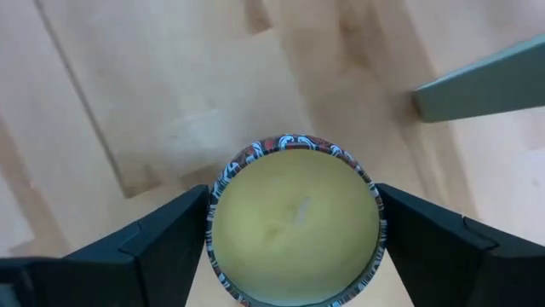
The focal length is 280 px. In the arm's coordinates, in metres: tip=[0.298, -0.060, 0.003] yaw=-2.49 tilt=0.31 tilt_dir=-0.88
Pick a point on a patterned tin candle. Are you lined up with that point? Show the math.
Patterned tin candle: pixel (296, 223)
Where the gripper would land: (298, 199)
Offset right in the image ≈ -0.001 m
Offset up in the image ≈ -0.005 m
Image right, in the arm's axes = (cos(yaw), sin(yaw)) = (cos(-2.49), sin(-2.49)) = (-0.795, -0.606)
Image up, in the arm's axes = (-sin(yaw), cos(yaw)) = (0.606, -0.795)
Move = offset right * image right + offset up * image up = -0.001 * (-0.795, -0.606) + (-0.005) * (0.606, -0.795) = (-0.002, 0.005) m
Goal = tip + move = (0.298, -0.060) + (-0.002, 0.005) = (0.296, -0.055) m
Length of the move = sqrt((-0.002)^2 + 0.005^2) = 0.005 m
Lined up (within 0.02 m)? 0.005 < 0.02, so yes
